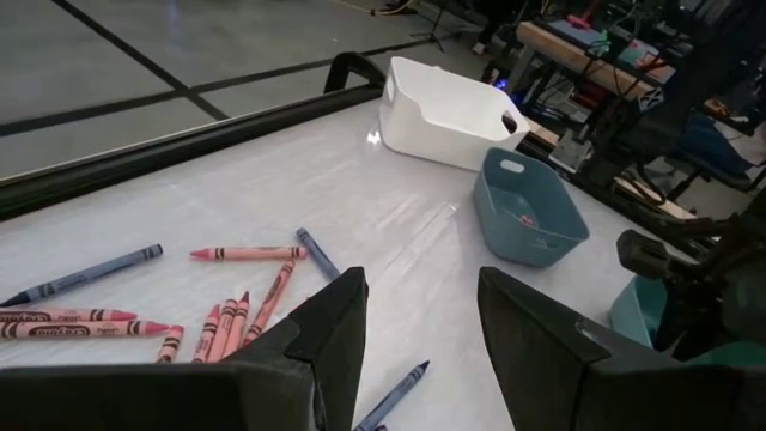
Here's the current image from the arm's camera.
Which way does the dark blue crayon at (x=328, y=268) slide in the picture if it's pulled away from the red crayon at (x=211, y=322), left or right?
right
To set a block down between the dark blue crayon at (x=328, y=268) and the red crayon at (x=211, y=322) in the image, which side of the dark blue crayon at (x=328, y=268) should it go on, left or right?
left
